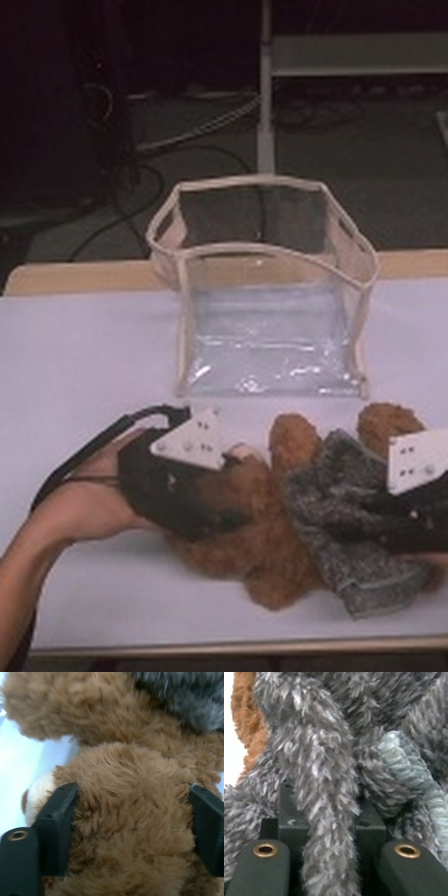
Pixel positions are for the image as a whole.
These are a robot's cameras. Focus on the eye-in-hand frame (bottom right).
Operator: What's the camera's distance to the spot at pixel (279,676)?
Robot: 8.6 cm
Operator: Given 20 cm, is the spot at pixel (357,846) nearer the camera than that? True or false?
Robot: true
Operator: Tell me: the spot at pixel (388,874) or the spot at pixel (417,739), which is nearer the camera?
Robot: the spot at pixel (388,874)
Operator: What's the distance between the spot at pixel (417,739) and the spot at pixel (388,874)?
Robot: 5.0 cm
